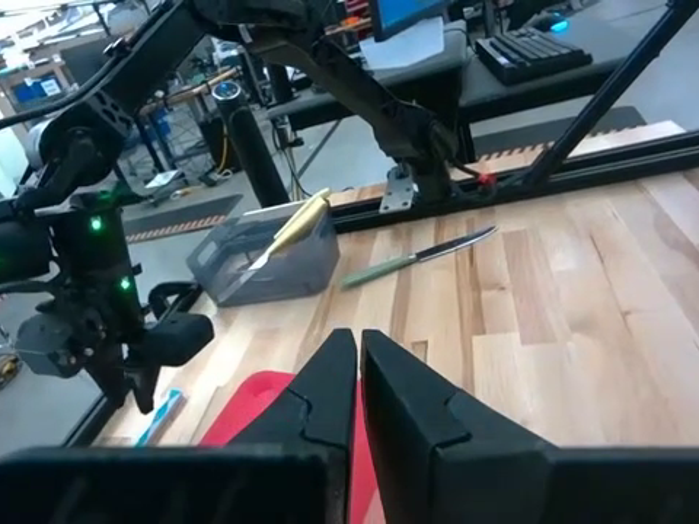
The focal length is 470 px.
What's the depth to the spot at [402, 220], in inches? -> 29.1 inches
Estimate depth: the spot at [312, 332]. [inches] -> 22.0 inches
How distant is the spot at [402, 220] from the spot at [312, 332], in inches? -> 10.4 inches
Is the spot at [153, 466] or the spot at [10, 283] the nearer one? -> The spot at [153, 466]
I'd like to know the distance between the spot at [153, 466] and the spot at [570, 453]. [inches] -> 1.2 inches
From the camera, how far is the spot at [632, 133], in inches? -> 30.0 inches
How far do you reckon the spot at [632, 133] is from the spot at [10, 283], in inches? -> 33.2 inches
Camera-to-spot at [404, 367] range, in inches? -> 3.3 inches
